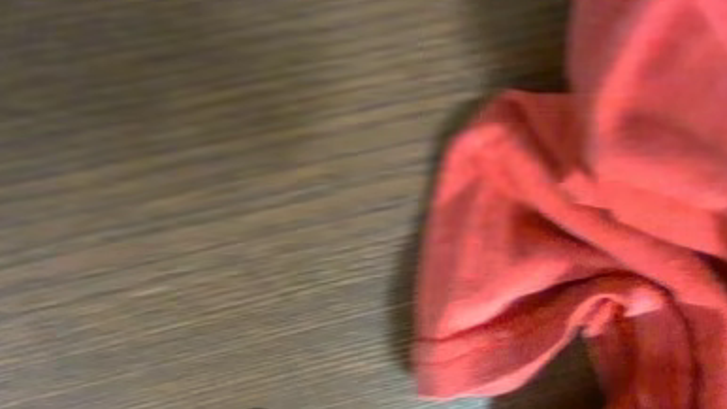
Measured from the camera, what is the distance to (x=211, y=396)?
16.3 cm

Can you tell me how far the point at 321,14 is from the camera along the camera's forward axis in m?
0.156

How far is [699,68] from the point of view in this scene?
0.128 m

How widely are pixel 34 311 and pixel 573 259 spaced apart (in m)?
0.136

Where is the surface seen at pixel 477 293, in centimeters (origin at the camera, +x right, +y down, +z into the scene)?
(2.9, 2.2, 15.2)

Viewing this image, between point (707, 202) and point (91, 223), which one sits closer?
point (707, 202)

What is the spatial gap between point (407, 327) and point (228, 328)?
4.7 cm

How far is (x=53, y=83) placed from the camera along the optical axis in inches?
6.07

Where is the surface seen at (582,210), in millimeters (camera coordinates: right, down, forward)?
(54, 1, 145)

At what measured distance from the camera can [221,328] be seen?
162 mm

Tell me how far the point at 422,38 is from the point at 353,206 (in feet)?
0.154

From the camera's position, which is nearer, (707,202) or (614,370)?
(707,202)

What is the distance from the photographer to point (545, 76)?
0.159m

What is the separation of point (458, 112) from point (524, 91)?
1.8 centimetres

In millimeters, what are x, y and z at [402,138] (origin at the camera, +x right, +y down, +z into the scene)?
(10, -17, 160)

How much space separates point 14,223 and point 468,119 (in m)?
0.116

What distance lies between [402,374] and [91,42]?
0.377 ft

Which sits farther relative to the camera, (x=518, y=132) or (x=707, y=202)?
(x=518, y=132)

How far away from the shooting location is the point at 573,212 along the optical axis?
14.6cm

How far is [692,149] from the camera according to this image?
12.6 centimetres

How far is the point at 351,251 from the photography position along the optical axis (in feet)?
0.530
